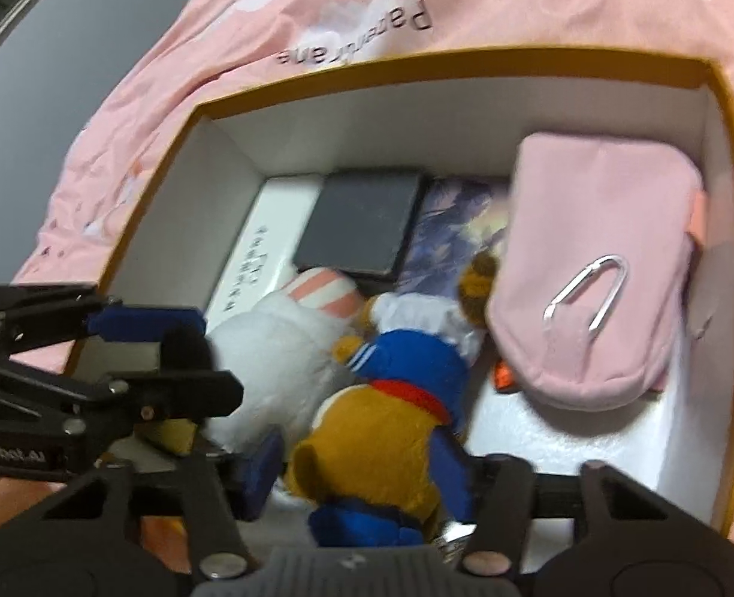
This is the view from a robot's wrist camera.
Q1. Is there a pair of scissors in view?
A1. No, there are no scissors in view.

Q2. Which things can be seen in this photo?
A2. There is an open box holding a white plush, a brown plush in blue clothes, a pink pouch with a carabiner, a dark square item, a white box and a purple illustrated item, with pink fabric around it and robot grippers in view.

Q3. The pink pouch located at column 592, row 279: more than 300 millimetres from the lens or not? Yes or no?
A3. no

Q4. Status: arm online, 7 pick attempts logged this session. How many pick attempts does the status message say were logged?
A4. The status message says 7 pick attempts were logged.

Q5. The spot at pixel column 679, row 363 and the spot at pixel column 696, row 483: which of them is farther from the lens?
A5. spot at pixel column 679, row 363

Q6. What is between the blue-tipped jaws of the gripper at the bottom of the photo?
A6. A brown plush toy in blue clothes

Q7. Between the spot at pixel column 399, row 20 and the spot at pixel column 359, row 293, which is nearer the lens?
A7. spot at pixel column 359, row 293

